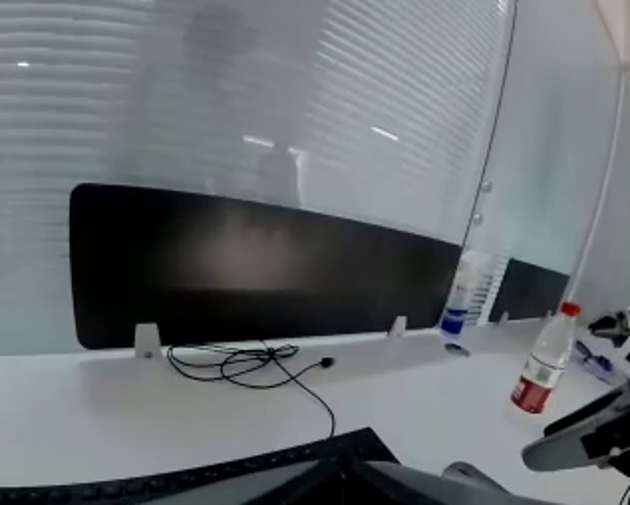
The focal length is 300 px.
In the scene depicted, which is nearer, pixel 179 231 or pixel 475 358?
pixel 179 231

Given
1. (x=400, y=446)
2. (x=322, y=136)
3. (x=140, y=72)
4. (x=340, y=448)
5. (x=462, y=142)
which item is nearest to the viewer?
(x=340, y=448)

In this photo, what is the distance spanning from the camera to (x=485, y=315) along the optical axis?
935 mm

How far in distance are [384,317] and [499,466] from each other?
407 millimetres

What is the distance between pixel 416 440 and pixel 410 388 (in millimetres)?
140

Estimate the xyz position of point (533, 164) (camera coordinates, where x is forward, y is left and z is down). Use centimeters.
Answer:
(88.5, -72.8, -33.4)

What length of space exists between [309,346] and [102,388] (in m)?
0.363

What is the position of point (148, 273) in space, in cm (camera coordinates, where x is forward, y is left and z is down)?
(41.1, 24.1, 2.3)

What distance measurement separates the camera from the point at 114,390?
33.6cm

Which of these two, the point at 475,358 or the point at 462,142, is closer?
the point at 475,358

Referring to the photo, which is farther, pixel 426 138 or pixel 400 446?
pixel 426 138

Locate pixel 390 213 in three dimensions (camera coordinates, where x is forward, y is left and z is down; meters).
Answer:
(0.653, -0.163, -0.088)

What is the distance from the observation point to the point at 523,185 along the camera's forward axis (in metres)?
0.882

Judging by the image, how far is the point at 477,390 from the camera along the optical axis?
49.7cm

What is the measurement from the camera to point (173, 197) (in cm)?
40.7

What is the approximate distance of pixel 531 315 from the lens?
1154mm

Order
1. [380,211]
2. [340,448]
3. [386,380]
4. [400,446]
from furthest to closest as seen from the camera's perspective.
[380,211], [386,380], [400,446], [340,448]

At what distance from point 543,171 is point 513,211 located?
0.249 metres

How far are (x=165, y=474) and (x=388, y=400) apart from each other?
33.8 centimetres

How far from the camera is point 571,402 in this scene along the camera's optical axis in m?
0.486

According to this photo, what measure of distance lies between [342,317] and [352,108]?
1.343 feet

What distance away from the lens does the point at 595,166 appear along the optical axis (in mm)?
1238

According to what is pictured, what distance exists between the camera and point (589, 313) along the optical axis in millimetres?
1365
